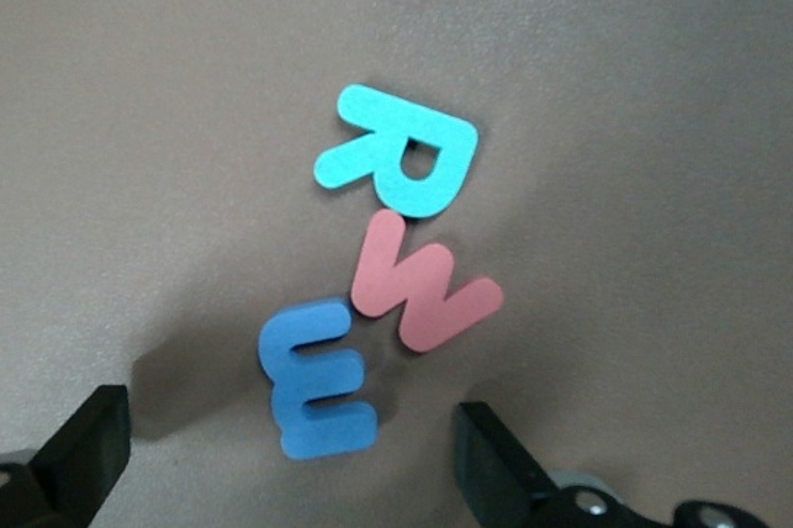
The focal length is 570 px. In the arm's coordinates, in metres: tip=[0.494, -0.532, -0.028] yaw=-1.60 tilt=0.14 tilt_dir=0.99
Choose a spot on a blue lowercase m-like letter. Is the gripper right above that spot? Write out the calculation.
Blue lowercase m-like letter: pixel (328, 431)
Where the gripper would land: (295, 418)
Offset right in the picture ≈ 0.014 m
Offset up in the picture ≈ 0.007 m, ignoring height (the point only appears below the landing spot because of the viewpoint)
Picture right, in the arm's axes = (cos(yaw), sin(yaw)) = (cos(-1.60), sin(-1.60)) = (-0.029, -1.000)
Picture up, in the arm's axes = (-sin(yaw), cos(yaw)) = (1.000, -0.029)
Move = offset right * picture right + offset up * picture up = 0.014 * (-0.029, -1.000) + 0.007 * (1.000, -0.029) = (0.007, -0.014) m
New position = tip + move = (0.494, -0.532) + (0.007, -0.014) = (0.501, -0.546) m
Distance to move = sqrt(0.007^2 + (-0.014)^2) = 0.016 m
Lined up (within 0.02 m)? 0.016 < 0.02, so yes
